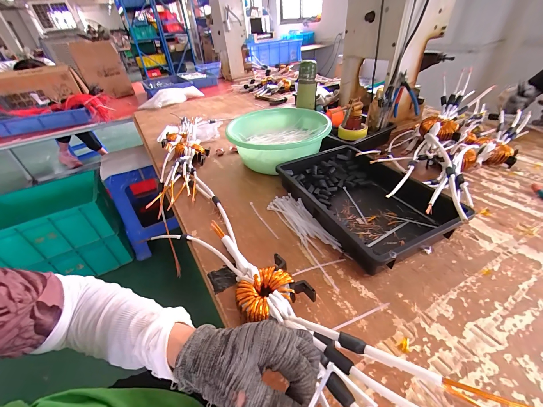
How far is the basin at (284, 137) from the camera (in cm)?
75.7
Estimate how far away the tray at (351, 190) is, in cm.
55.4
